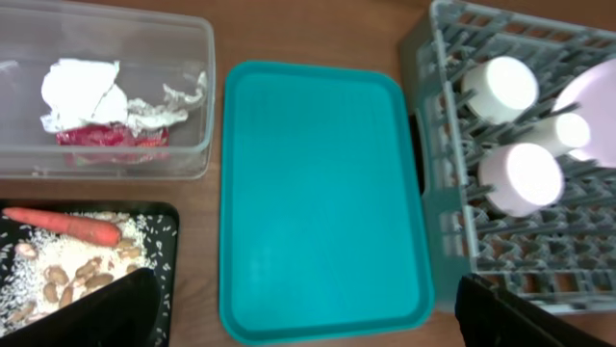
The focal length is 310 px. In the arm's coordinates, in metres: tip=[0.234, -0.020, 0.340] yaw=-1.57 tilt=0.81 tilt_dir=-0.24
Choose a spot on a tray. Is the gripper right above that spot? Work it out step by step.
Tray: pixel (325, 268)
Going straight down, the gripper lands at: (244, 280)
Offset right in the picture ≈ 0.112 m
Offset up in the picture ≈ 0.017 m
Picture right, in the arm's axes = (cos(yaw), sin(yaw)) = (cos(-1.57), sin(-1.57)) = (0.001, -1.000)
Picture up, in the arm's axes = (-sin(yaw), cos(yaw)) = (1.000, 0.001)
Move = offset right × picture right + offset up × picture up = 0.112 × (0.001, -1.000) + 0.017 × (1.000, 0.001) = (0.017, -0.112) m
Goal = tip + move = (0.234, -0.020) + (0.017, -0.112) = (0.251, -0.132) m
Distance to move = √(0.017² + (-0.112)²) = 0.113 m
Lined up (within 0.02 m)? 0.113 ≥ 0.02, so no
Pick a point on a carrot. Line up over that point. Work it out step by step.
Carrot: pixel (97, 231)
Going straight down, the gripper lands at: (244, 280)
Offset right in the picture ≈ -0.176 m
Offset up in the picture ≈ 0.052 m
Picture right, in the arm's axes = (cos(yaw), sin(yaw)) = (cos(-1.57), sin(-1.57)) = (0.001, -1.000)
Picture up, in the arm's axes = (-sin(yaw), cos(yaw)) = (1.000, 0.001)
Move = offset right × picture right + offset up × picture up = -0.176 × (0.001, -1.000) + 0.052 × (1.000, 0.001) = (0.052, 0.176) m
Goal = tip + move = (0.234, -0.020) + (0.052, 0.176) = (0.286, 0.156) m
Distance to move = √(0.052² + 0.176²) = 0.184 m
Lined up already (within 0.02 m)? 0.184 ≥ 0.02, so no
